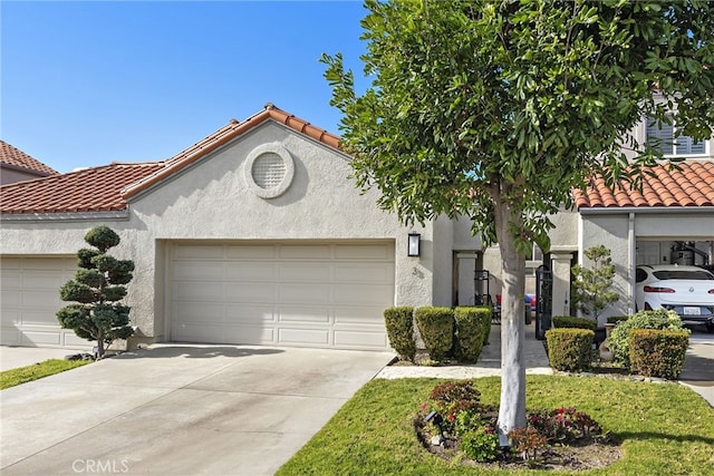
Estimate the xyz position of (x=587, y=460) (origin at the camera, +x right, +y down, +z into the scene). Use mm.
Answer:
(2256, 2185, 4863)

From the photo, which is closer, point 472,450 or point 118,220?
point 472,450

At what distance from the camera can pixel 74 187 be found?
1330 cm

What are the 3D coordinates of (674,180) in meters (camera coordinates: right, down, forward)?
(7.97, -1.46, 12.48)

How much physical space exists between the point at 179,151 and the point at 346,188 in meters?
5.35

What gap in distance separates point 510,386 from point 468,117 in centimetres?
282

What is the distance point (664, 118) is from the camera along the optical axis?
464 centimetres

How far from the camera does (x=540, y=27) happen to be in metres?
4.07

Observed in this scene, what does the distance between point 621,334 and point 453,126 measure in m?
6.29

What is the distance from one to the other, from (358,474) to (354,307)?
6293mm

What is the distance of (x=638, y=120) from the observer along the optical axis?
4.75 metres

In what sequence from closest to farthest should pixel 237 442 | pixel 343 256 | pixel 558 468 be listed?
pixel 558 468
pixel 237 442
pixel 343 256

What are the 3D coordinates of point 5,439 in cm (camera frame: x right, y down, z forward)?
(-410, 235, 578)

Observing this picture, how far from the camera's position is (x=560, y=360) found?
27.6ft

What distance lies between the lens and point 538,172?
4.59 metres

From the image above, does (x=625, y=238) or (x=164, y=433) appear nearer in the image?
(x=164, y=433)

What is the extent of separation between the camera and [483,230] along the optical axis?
19.7 feet

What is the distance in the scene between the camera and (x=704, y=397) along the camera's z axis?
7004mm

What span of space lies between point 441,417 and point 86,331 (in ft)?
27.3

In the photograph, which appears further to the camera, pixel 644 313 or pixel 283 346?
pixel 283 346

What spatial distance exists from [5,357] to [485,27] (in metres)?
11.9

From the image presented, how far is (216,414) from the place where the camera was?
6.61 m

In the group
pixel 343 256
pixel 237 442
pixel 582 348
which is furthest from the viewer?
pixel 343 256
